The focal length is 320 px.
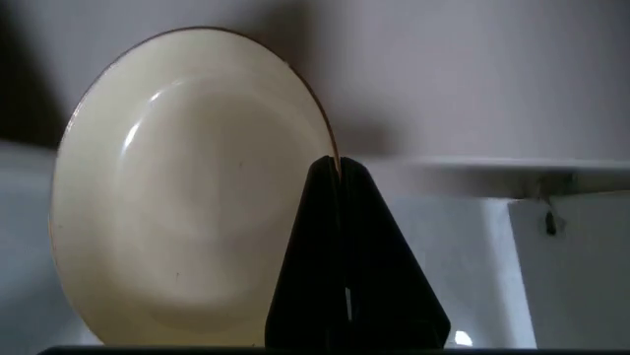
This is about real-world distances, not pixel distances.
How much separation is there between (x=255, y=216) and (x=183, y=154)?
48 millimetres

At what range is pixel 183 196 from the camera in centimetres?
16.1

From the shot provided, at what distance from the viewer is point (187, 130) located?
16.1cm

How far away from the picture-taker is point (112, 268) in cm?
16.0

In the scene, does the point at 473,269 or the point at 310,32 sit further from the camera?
the point at 473,269

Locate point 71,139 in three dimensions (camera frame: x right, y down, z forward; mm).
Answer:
(-119, -19, 157)

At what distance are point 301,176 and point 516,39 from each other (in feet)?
0.481

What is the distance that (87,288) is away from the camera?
0.501ft

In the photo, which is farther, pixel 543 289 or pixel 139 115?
pixel 543 289

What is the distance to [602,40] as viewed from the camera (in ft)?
0.561

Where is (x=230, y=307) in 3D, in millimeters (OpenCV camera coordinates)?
(-39, 61, 153)

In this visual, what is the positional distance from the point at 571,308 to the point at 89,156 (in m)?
0.433

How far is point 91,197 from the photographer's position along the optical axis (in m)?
0.162

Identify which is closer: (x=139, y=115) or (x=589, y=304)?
(x=139, y=115)

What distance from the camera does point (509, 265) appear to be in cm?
50.5

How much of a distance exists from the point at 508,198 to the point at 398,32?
1.047ft

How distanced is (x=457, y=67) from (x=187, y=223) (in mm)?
173

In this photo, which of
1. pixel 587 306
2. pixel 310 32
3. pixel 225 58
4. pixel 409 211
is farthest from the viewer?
pixel 409 211

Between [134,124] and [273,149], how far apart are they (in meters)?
0.076

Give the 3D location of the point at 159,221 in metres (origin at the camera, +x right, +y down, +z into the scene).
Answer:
(-0.078, 0.022, 0.163)

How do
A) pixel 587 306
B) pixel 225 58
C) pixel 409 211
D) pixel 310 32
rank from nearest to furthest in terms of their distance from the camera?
pixel 225 58
pixel 310 32
pixel 587 306
pixel 409 211

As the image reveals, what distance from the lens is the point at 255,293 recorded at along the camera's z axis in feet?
0.499

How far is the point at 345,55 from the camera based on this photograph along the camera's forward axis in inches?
8.11
